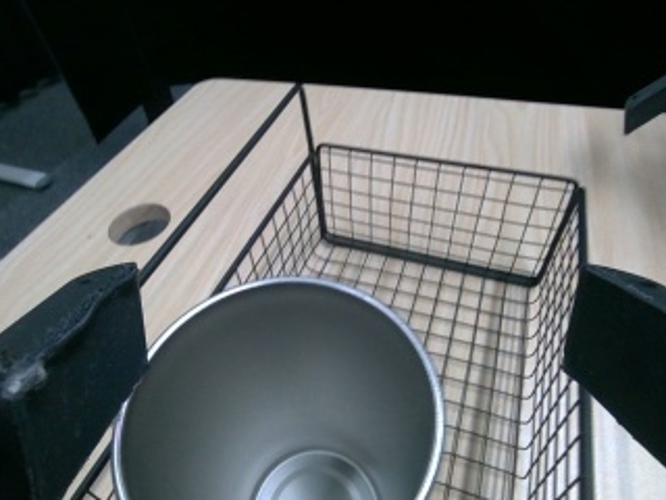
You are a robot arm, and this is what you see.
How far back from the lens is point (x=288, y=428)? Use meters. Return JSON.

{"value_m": 0.203}

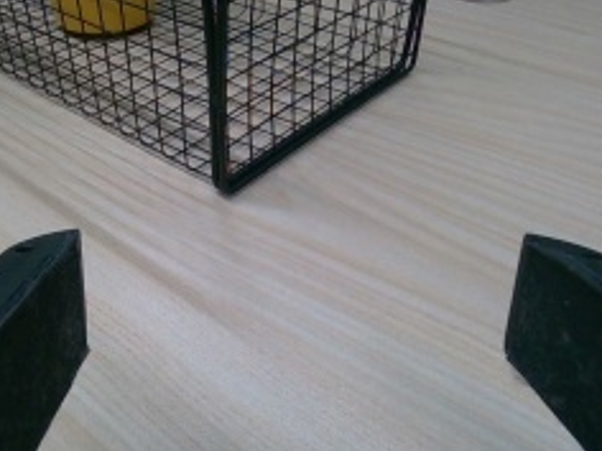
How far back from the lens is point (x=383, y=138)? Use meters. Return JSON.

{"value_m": 0.246}

